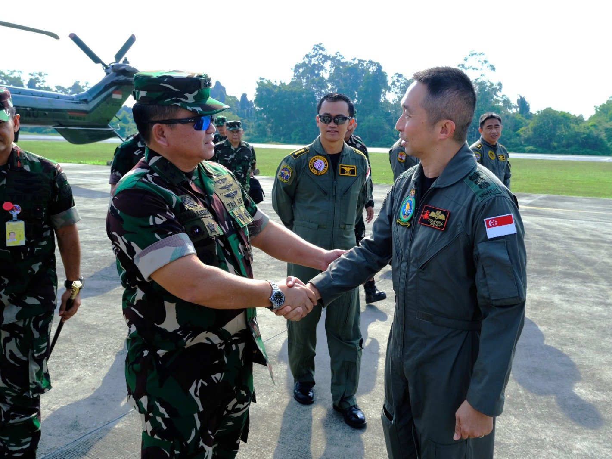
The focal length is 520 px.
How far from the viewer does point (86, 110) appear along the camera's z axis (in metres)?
22.1

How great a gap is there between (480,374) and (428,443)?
44cm

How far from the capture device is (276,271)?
24.5 ft

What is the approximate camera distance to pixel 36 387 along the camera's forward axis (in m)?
2.94

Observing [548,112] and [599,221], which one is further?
[548,112]

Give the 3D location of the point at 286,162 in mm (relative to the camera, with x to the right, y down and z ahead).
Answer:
(-165, -559, 4323)

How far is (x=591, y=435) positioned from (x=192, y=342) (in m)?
2.87

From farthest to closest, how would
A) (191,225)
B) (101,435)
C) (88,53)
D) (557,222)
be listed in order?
(88,53), (557,222), (101,435), (191,225)

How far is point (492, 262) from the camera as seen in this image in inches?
77.2

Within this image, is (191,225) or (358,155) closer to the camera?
(191,225)

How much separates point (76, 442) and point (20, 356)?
73cm

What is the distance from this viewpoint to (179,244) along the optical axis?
2.02 metres

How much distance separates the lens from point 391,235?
8.69ft

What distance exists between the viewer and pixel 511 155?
51.5m

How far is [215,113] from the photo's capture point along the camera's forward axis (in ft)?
7.40

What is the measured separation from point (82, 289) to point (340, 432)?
4162mm

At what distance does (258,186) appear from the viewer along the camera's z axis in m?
9.76

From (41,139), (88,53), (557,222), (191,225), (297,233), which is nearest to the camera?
(191,225)

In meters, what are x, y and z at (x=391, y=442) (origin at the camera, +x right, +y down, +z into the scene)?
(0.39, 0.99, 2.42)

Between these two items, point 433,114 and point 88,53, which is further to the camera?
point 88,53

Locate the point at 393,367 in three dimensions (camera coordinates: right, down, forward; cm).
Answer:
(40, 63, 239)

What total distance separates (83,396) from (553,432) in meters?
3.33

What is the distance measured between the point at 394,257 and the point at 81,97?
2262 cm
